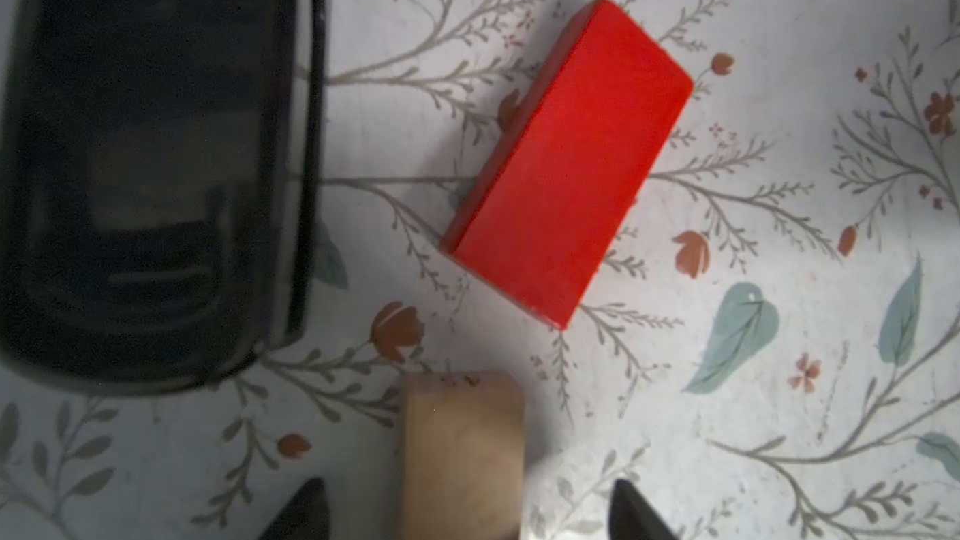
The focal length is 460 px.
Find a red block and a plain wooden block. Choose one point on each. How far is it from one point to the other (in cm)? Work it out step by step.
Red block: at (559, 181), depth: about 9.2 cm
Plain wooden block: at (464, 410), depth: about 8.9 cm
Difference in the image plane: about 4.6 cm
Depth difference = 9.2 - 8.9 = 0.3 cm
Distance = sqrt(difference in the image plane^2 + depth difference^2) = sqrt(4.6^2 + 0.3^2) = 4.6 cm
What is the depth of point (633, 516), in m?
0.081
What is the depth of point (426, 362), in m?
0.101
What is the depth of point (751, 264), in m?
0.122
